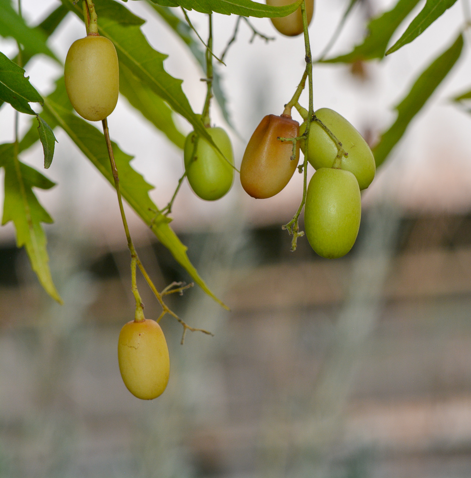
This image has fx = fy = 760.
estimated 3D distance, the thin stem at (134,252) to the yellow neem fruit at (92,77)	3.6 cm
the thin stem at (134,252) distance from lens	14.9 cm
depth of the yellow neem fruit at (92,77)	13.1 cm
farthest of point (43,261) and the green neem fruit at (332,211)	point (43,261)
front-most of point (5,84), point (245,178)	point (5,84)
camera range to point (102,64)	13.2 cm
the green neem fruit at (332,211) → point (245,178) length	2.1 cm
